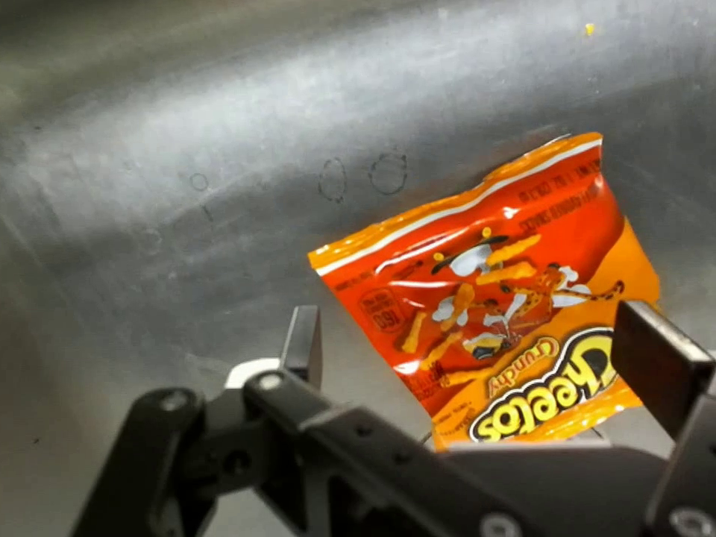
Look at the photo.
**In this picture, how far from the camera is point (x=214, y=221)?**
Close to 23.2 cm.

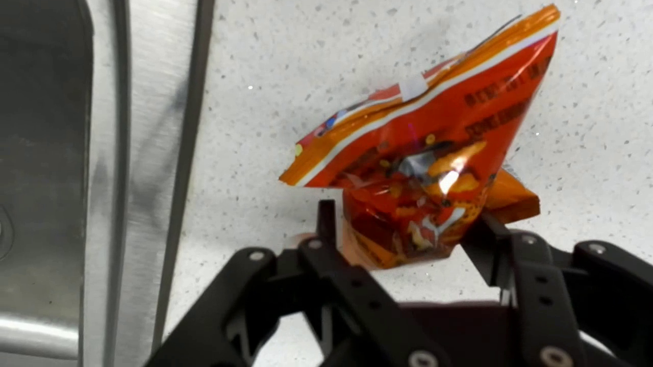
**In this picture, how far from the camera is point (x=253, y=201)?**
Close to 20.8 cm.

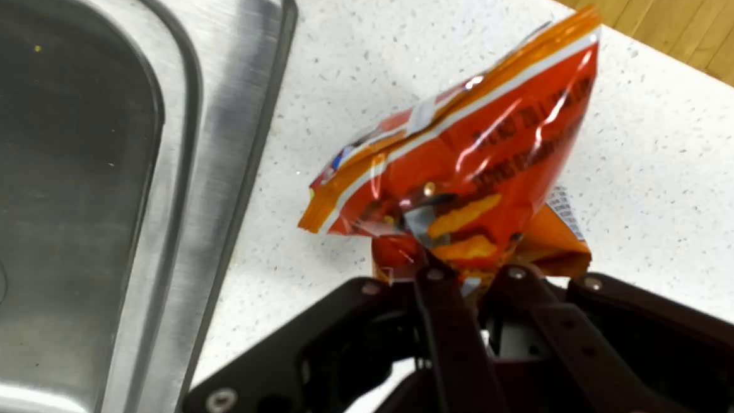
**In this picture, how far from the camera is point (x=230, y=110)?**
Close to 22.4 cm.

